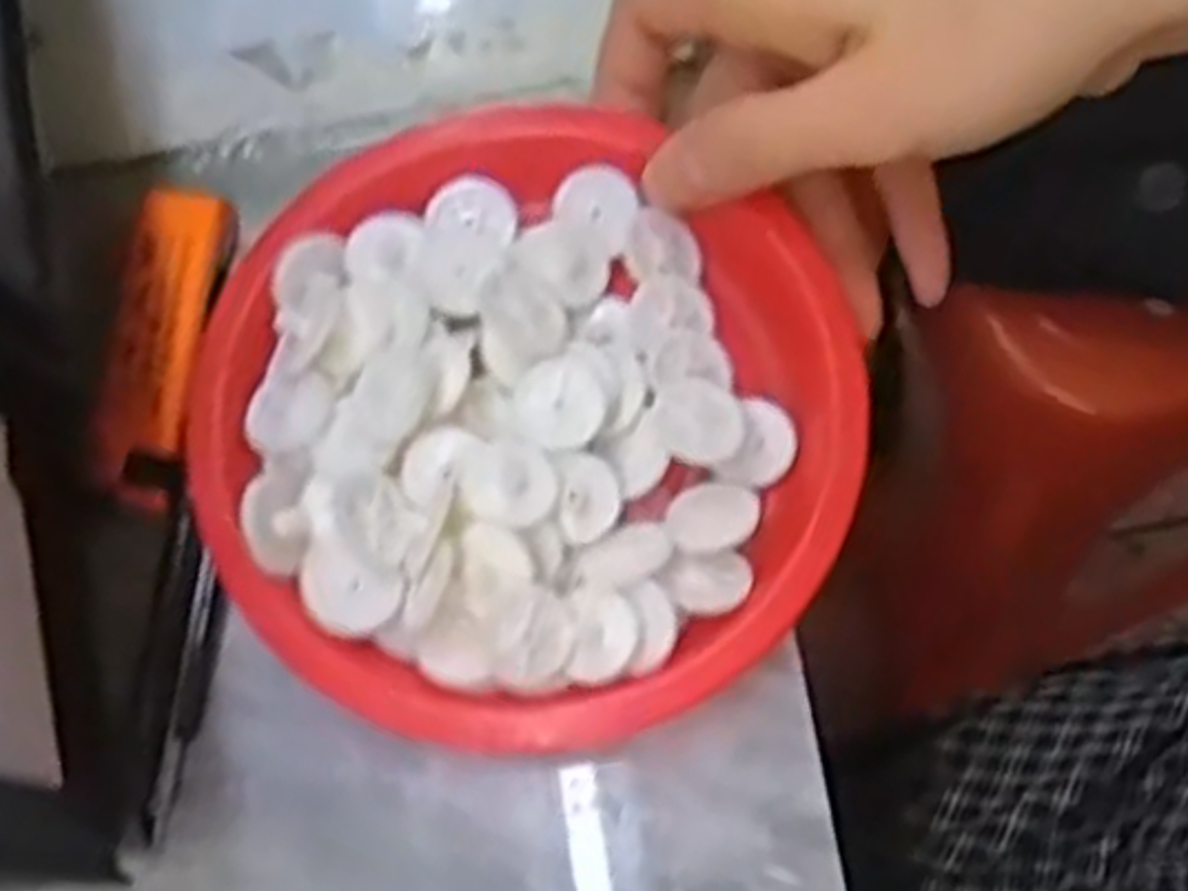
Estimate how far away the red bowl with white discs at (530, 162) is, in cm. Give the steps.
Edges: (188, 433), (868, 433)
Physical size ~ 15.9 cm
Apparent size = 868 - 188 = 680 px
Focal length ~ 1470 px
Depth = focal length * physical size / apparent size = 1470 * 15.9 / 680 = 34.4 cm
